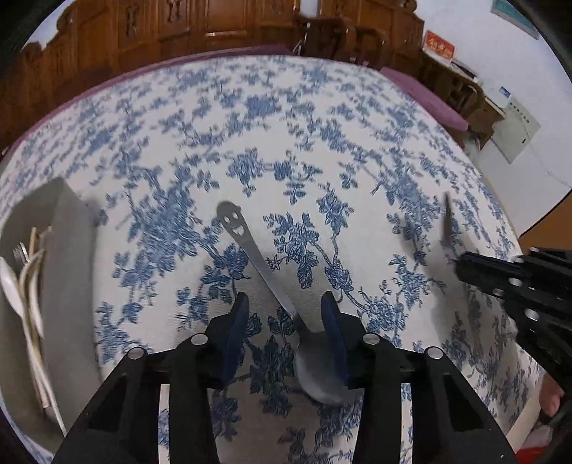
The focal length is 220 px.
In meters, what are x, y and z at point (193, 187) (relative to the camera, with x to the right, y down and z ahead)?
(-0.078, -0.047, 0.171)

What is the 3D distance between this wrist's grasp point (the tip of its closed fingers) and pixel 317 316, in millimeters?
25

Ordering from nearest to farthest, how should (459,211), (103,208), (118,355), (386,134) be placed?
(118,355) < (103,208) < (459,211) < (386,134)

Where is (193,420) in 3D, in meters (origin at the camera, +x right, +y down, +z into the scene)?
(-0.024, 0.046, 0.039)

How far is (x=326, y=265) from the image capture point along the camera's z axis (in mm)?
153

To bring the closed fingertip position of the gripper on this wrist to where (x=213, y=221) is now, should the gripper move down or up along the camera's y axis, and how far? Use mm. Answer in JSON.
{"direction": "up", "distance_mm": 51}

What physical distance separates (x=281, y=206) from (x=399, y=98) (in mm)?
410

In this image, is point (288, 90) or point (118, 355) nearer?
point (118, 355)

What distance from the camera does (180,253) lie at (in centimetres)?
14.3

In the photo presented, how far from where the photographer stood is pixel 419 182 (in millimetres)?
213

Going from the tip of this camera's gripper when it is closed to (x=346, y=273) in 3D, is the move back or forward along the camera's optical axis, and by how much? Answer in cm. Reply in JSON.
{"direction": "forward", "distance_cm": 2.1}

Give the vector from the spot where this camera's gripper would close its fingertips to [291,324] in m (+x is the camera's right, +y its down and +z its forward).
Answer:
(0.004, 0.017, 0.001)

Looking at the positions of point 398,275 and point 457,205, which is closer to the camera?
point 398,275

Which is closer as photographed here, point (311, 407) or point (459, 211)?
point (311, 407)

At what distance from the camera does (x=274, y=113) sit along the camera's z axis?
235 mm

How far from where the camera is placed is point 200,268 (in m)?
0.140

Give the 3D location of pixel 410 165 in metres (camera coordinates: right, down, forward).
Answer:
(0.153, -0.095, 0.226)

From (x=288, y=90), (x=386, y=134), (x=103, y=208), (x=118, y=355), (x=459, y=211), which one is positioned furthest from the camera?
(x=288, y=90)

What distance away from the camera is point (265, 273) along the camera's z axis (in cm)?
14.5

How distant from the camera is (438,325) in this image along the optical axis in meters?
0.139

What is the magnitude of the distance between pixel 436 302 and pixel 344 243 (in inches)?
3.85

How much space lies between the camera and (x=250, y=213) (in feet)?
0.540

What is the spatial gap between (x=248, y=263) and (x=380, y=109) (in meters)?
0.329

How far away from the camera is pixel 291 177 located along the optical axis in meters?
0.187

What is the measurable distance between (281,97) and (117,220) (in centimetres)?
25.6

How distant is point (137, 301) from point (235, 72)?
0.392m

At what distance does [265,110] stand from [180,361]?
0.273 m
